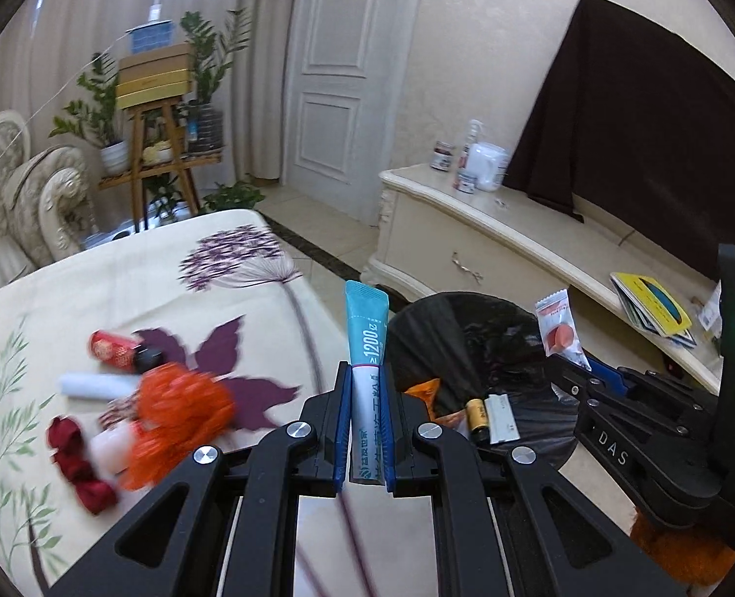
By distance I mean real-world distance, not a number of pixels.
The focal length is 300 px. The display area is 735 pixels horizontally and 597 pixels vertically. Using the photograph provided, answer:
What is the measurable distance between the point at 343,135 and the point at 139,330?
1.679m

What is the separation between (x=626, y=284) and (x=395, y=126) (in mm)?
1274

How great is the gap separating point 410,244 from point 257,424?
0.894m

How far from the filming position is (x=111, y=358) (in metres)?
0.155

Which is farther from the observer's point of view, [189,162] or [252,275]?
[189,162]

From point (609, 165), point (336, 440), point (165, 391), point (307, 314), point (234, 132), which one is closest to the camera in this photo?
point (336, 440)

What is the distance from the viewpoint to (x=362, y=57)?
123.5cm

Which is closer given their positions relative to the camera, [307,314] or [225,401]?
[225,401]

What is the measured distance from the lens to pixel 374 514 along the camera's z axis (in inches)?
5.11

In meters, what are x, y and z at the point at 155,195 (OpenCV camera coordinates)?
(-0.923, -0.451, 1.021)

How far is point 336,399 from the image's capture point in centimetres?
9.3

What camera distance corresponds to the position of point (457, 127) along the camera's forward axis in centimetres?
117.3

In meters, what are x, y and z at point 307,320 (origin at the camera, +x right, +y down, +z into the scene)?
(-0.047, 0.017, 0.233)

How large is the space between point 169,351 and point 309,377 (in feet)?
0.365

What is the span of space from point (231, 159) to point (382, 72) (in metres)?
1.112

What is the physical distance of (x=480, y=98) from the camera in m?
1.030

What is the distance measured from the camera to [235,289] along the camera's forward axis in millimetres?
246

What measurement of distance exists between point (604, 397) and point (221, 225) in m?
0.395

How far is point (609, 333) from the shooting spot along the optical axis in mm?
738

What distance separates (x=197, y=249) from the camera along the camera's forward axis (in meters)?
0.287

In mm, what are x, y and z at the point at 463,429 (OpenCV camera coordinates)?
(109, 148, 306)

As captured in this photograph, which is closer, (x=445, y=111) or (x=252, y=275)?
(x=252, y=275)

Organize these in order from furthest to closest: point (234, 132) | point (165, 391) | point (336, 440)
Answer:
point (234, 132), point (165, 391), point (336, 440)
